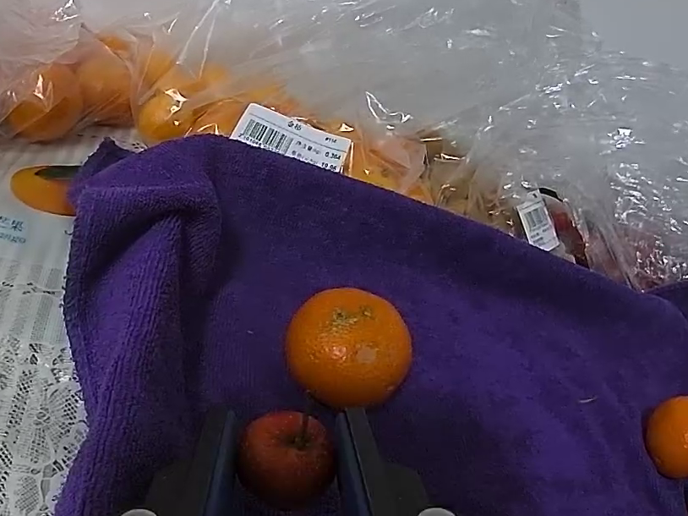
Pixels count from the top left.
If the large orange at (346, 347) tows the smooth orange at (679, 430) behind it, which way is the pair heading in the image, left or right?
left
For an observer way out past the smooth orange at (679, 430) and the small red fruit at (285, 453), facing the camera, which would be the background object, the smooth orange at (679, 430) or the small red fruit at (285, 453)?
the small red fruit
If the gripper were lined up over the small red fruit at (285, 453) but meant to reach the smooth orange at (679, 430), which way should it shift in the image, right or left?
right
